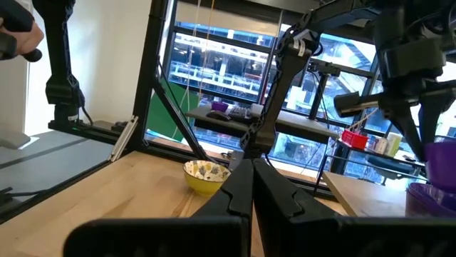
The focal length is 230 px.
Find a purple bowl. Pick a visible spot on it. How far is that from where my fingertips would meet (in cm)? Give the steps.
Where the fingertips would meet: pixel (254, 167), depth ≈ 10.9 cm
Purple bowl: pixel (440, 150), depth ≈ 25.6 cm
Ahead = object depth - fingertip depth = 25.6 - 10.9 = 14.7 cm
Right of the fingertips ≈ 22.3 cm
Down from the fingertips ≈ 0.7 cm
Straight-line distance = √(ahead² + right² + down²) = √(14.7² + 22.3² + 0.7²) = 26.7 cm
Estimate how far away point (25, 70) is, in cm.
228.7
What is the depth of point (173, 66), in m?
3.40
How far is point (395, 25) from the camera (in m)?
0.30
